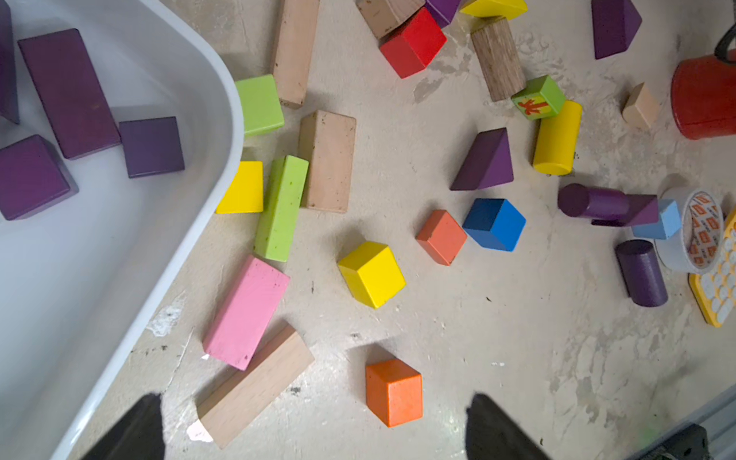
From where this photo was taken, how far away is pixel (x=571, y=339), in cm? 41.4 cm
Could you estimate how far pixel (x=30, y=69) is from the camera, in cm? 16.4 cm
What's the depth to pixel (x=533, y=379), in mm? 389 mm
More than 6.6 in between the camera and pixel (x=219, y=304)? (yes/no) yes
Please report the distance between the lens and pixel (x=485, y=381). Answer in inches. 14.1 in
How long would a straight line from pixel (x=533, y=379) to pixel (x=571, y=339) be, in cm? 6.0 cm
